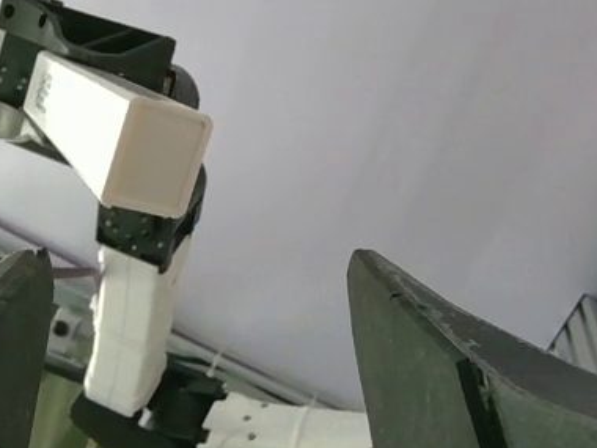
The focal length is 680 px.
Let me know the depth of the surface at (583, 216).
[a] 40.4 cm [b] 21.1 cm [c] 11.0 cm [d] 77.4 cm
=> d
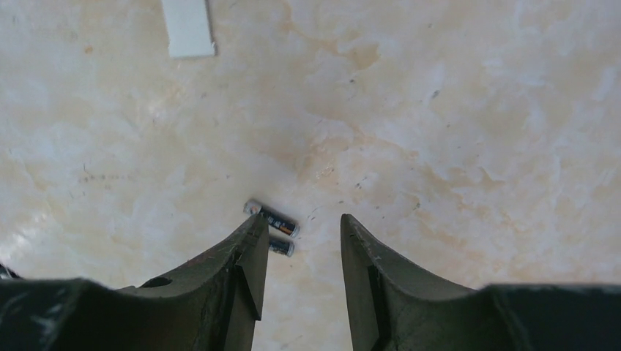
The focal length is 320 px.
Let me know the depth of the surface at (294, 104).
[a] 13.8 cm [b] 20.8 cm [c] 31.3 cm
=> b
